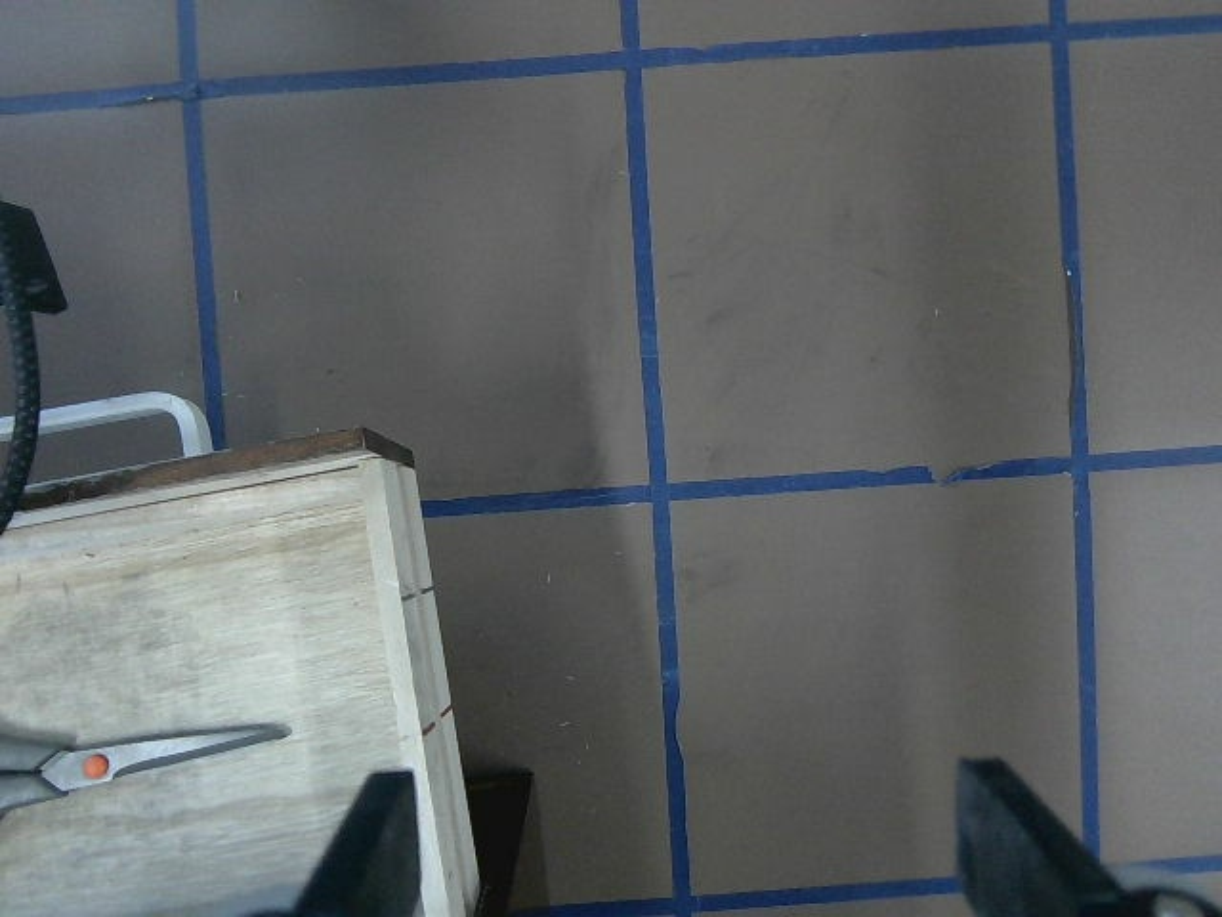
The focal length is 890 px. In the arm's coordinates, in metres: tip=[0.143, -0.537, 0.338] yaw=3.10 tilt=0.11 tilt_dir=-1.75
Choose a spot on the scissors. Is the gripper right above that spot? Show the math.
Scissors: pixel (41, 772)
Where the gripper would land: (633, 570)
Offset right in the image ≈ -0.257 m
Offset up in the image ≈ -0.067 m
Image right, in the arm's axes = (cos(yaw), sin(yaw)) = (cos(3.10), sin(3.10)) = (-0.999, 0.042)
Image up, in the arm's axes = (-sin(yaw), cos(yaw)) = (-0.042, -0.999)
Move = offset right · image right + offset up · image up = -0.257 · (-0.999, 0.042) + (-0.067) · (-0.042, -0.999) = (0.260, 0.056) m
Goal = tip + move = (0.143, -0.537) + (0.260, 0.056) = (0.403, -0.481) m
Distance to move = √(0.260² + 0.056²) = 0.266 m
Lined up (within 0.02 m)? 0.266 ≥ 0.02, so no
